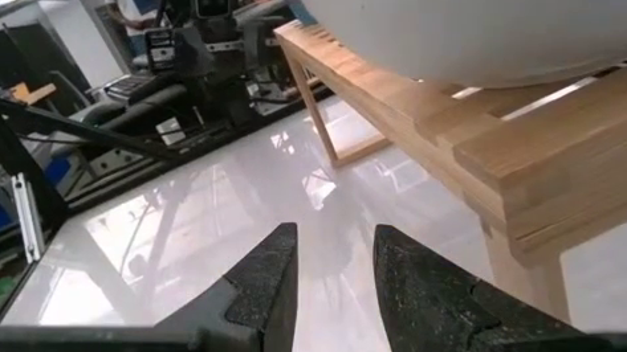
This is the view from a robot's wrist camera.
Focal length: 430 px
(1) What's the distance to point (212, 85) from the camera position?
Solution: 720mm
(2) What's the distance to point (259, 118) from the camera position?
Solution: 765mm
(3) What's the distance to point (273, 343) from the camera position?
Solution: 69mm
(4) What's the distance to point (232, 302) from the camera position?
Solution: 66mm
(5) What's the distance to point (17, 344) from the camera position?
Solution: 35mm
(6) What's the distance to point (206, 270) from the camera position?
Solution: 448mm
